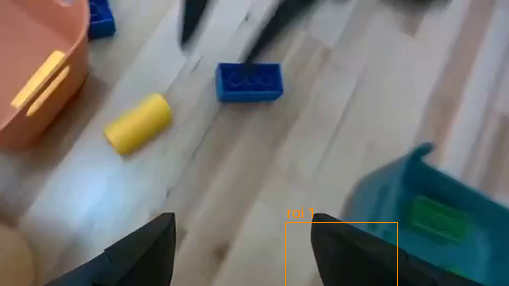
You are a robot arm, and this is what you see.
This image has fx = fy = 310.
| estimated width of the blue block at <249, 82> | 3.6 centimeters |
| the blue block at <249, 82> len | 6.8 centimeters |
